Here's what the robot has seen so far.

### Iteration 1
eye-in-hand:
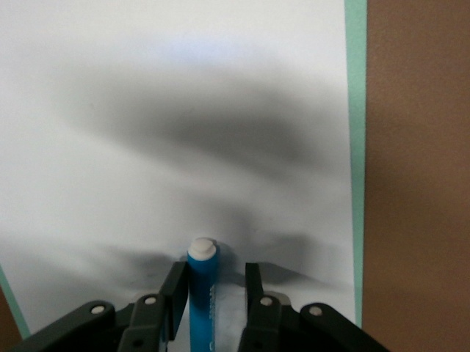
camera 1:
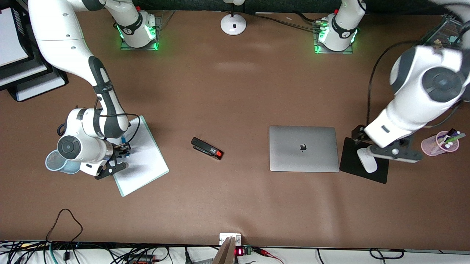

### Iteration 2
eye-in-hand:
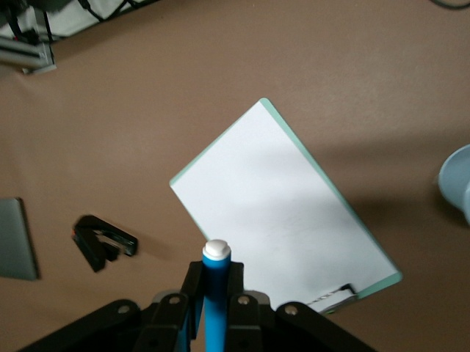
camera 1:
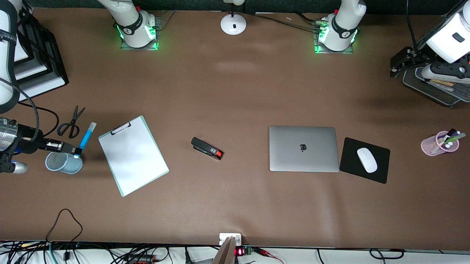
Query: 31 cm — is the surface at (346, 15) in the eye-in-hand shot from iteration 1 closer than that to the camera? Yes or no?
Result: Yes
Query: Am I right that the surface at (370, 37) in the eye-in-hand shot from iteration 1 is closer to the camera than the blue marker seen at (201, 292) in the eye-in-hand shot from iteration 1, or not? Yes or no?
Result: Yes
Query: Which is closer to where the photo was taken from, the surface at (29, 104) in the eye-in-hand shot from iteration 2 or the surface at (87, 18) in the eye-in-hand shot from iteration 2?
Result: The surface at (87, 18) in the eye-in-hand shot from iteration 2 is nearer.
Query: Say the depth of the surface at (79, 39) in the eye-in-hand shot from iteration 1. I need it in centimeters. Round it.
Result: Its depth is about 13 cm.
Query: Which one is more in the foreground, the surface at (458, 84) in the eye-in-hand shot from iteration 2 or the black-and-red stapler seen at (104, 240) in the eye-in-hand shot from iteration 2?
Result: That would be the surface at (458, 84) in the eye-in-hand shot from iteration 2.
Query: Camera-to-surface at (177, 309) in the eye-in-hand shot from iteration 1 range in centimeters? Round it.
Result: 13 cm, roughly.
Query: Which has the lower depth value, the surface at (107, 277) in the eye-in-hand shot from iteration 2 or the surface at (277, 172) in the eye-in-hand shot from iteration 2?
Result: The surface at (277, 172) in the eye-in-hand shot from iteration 2, I think.
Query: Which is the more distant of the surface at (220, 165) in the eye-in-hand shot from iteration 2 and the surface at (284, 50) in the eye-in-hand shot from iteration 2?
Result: I think the surface at (220, 165) in the eye-in-hand shot from iteration 2.
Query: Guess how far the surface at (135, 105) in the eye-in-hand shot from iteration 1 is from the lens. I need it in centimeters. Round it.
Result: It's 14 cm away.
